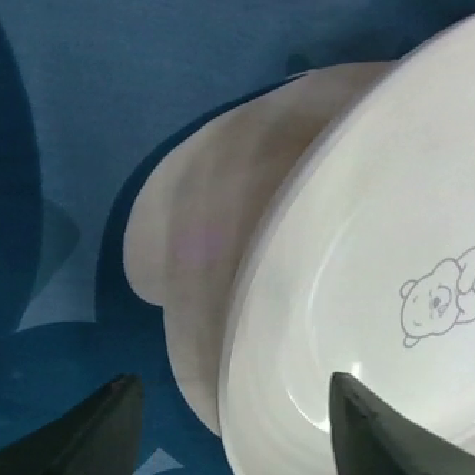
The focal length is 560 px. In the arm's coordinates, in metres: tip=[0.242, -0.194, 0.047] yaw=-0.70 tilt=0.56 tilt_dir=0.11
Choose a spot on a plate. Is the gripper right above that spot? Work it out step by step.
Plate: pixel (465, 251)
Where the gripper would land: (226, 379)
Gap right in the image ~ 0.099 m
Gap up in the image ~ 0.014 m
Image right, in the arm's axes = (cos(yaw), sin(yaw)) = (cos(-0.70), sin(-0.70)) = (0.765, -0.644)
Image up, in the arm's axes = (-sin(yaw), cos(yaw)) = (0.644, 0.765)
Move = gap right * image right + gap up * image up = 0.099 * (0.765, -0.644) + 0.014 * (0.644, 0.765) = (0.085, -0.053) m
Target = tip + move = (0.242, -0.194) + (0.085, -0.053) = (0.327, -0.247) m
Length of the move = sqrt(0.085**2 + (-0.053)**2) = 0.100 m
Lined up (within 0.02 m)? 0.100 >= 0.02, so no
